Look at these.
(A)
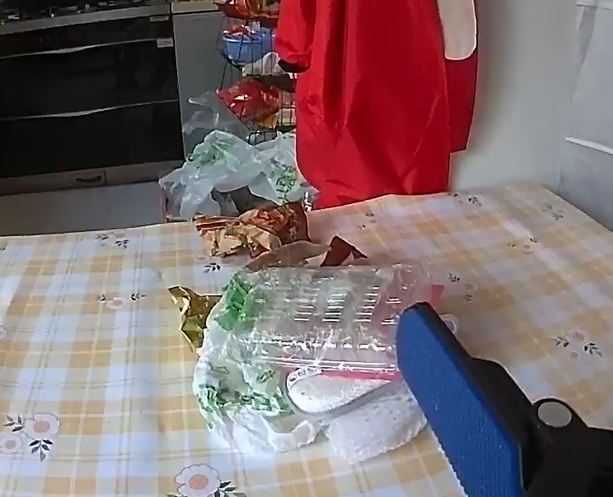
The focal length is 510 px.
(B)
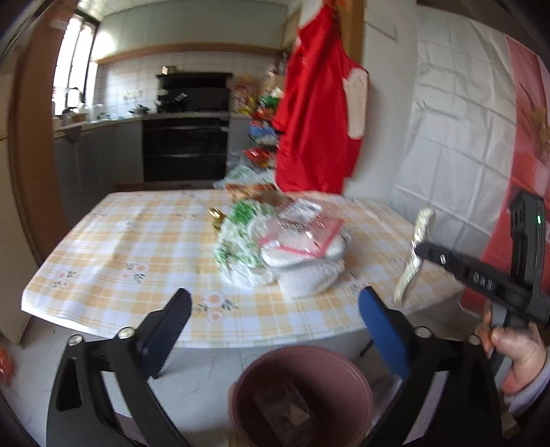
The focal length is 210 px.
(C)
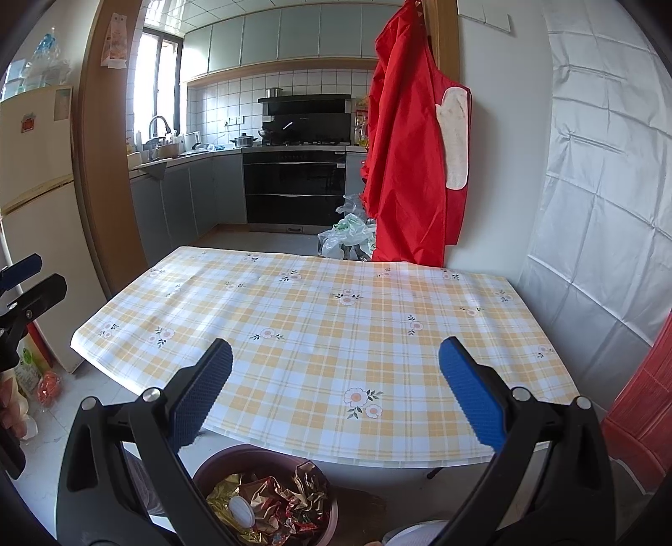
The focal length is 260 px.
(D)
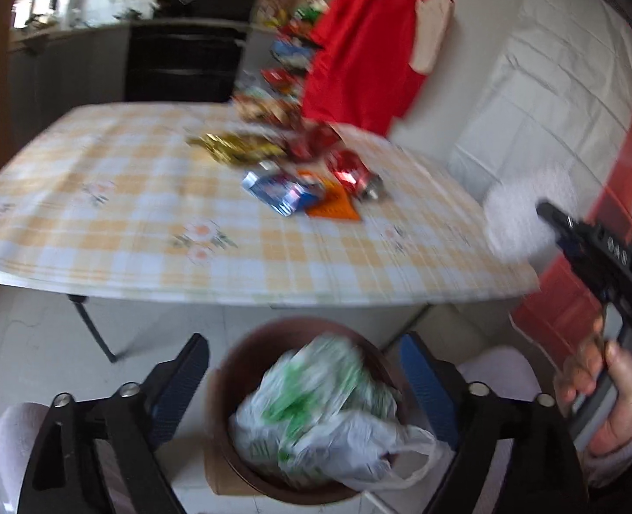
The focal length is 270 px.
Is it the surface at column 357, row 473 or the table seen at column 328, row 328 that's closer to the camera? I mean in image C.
table seen at column 328, row 328
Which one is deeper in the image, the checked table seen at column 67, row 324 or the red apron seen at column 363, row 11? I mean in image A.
red apron
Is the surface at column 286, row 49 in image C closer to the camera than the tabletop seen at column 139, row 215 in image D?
No.
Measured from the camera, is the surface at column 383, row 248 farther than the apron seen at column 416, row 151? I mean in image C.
Yes.
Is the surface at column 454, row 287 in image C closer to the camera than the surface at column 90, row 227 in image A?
Yes.
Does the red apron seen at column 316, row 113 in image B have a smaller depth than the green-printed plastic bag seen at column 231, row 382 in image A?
No.
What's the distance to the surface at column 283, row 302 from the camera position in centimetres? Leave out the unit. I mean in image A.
48.5
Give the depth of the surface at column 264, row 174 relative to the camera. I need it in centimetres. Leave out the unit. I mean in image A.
146.9
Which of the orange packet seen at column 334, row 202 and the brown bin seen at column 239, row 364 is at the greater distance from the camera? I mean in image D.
orange packet
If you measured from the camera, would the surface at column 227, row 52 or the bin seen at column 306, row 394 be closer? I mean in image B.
bin seen at column 306, row 394
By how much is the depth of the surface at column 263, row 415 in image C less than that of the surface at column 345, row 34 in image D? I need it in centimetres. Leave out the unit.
18.0
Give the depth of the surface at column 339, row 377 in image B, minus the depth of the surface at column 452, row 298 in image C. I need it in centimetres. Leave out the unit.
-28.0
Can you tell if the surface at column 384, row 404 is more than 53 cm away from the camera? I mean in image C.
No.
